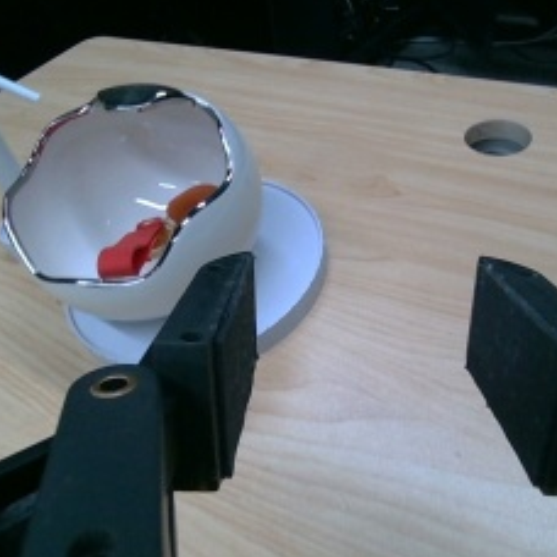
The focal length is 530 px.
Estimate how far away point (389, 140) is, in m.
0.427
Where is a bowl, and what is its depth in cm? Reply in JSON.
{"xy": [133, 199], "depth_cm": 33.6}
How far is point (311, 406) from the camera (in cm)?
27.3
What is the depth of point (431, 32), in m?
1.917
